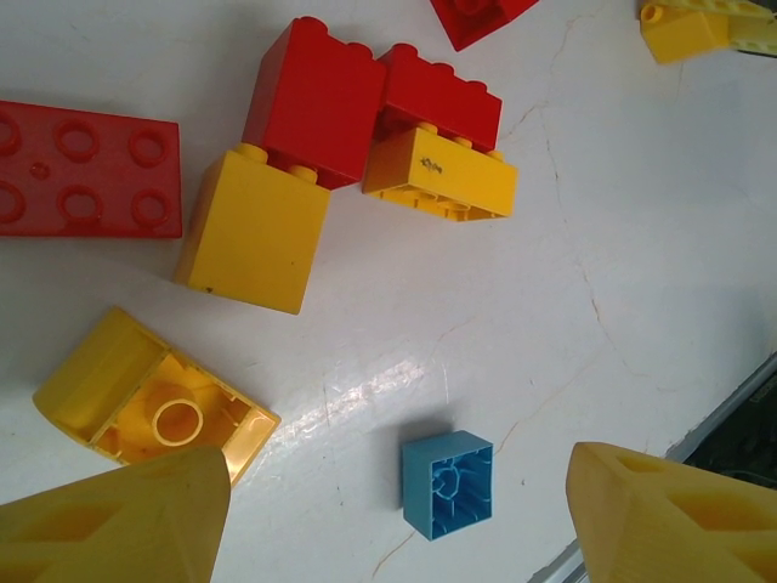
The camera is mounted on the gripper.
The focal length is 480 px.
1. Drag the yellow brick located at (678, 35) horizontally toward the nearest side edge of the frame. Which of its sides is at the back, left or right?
left
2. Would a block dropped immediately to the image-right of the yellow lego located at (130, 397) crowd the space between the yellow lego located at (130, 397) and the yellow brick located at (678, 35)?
yes
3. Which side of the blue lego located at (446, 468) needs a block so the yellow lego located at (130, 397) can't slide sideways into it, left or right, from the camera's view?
left
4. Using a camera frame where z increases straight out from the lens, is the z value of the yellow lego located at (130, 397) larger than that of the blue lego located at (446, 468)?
no
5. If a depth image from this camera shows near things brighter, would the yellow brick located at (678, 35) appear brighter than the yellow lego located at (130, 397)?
no
